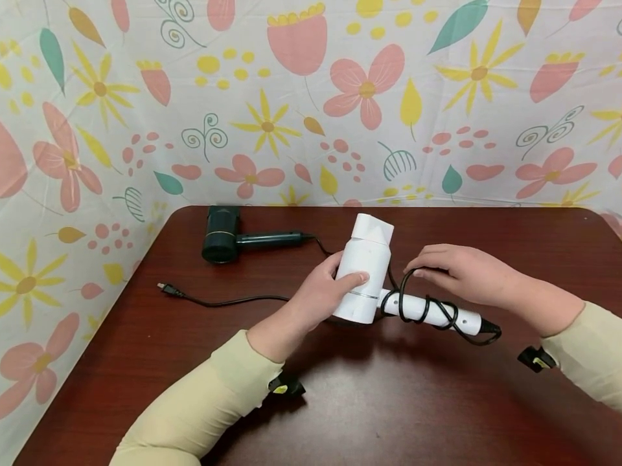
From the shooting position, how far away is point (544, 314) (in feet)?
1.019

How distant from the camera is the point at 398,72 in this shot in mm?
485

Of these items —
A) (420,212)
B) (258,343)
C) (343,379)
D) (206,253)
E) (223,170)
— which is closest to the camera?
(258,343)

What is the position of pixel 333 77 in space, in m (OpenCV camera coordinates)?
(0.037, -0.279, 0.497)

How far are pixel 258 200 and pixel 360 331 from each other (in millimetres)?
425

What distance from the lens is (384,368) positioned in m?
0.471

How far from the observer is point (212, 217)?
2.240 ft

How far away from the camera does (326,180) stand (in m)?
0.693

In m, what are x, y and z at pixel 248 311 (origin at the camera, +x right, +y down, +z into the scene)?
(-0.114, 0.162, 0.576)

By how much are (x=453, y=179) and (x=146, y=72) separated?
61.8 centimetres

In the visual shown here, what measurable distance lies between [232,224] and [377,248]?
374 mm

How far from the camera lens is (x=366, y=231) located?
41.3 centimetres

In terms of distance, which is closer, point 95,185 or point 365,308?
point 365,308

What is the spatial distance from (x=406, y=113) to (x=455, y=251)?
313 mm

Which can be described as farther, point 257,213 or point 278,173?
point 257,213

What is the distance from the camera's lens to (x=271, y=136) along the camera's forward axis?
0.601 metres

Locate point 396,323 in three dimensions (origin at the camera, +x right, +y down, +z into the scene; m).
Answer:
(0.147, 0.174, 0.522)

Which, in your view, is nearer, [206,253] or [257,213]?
[206,253]

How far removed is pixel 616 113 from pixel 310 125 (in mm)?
529

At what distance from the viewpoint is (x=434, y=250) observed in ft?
1.295

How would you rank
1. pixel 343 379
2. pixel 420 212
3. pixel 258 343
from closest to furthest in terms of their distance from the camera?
1. pixel 258 343
2. pixel 343 379
3. pixel 420 212

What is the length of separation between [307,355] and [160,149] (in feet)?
1.809

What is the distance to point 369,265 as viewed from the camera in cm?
40.3
